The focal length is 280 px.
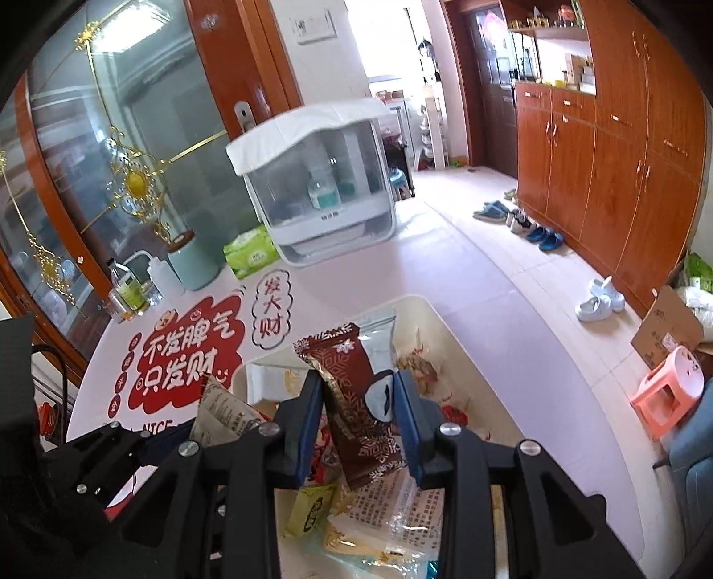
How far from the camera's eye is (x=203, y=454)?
65mm

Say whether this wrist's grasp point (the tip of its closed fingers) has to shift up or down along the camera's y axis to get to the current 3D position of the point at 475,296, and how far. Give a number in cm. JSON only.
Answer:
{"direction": "up", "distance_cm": 5.3}

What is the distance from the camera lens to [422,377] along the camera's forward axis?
11.83 inches

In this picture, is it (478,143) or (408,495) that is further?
(478,143)

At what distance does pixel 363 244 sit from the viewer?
1.835ft

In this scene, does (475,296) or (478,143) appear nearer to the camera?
(475,296)

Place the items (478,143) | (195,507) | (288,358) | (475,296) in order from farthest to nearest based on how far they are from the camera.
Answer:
(478,143), (475,296), (288,358), (195,507)

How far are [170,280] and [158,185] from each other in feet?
0.87

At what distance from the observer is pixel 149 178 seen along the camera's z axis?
0.50m

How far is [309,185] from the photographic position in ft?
1.51

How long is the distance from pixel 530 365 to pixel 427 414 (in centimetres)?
29.1

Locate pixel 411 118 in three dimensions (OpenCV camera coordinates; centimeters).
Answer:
(60.7, -212.2, 249.2)

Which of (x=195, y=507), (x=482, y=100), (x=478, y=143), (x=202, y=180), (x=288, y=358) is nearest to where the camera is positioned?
(x=195, y=507)

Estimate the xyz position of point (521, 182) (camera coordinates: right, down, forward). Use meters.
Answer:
(1.253, -0.950, 1.648)

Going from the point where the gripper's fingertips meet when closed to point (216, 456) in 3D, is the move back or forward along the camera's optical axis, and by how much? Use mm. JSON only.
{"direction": "back", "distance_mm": 63}

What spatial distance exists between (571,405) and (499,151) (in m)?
3.04

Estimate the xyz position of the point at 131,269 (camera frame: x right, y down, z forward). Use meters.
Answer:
(-0.675, -0.112, 0.600)

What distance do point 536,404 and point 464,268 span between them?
267 mm

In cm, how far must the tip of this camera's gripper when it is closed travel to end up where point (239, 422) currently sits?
7.8

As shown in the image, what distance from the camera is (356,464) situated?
109 millimetres

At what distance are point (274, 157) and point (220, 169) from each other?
0.29m

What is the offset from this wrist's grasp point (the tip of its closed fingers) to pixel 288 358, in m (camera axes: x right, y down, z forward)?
(-0.081, 0.024, 0.177)

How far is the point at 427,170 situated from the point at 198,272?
288.4 cm

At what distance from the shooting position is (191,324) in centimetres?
52.8

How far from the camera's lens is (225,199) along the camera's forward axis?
620mm

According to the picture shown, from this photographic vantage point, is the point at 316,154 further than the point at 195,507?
Yes

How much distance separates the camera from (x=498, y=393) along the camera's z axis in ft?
0.94
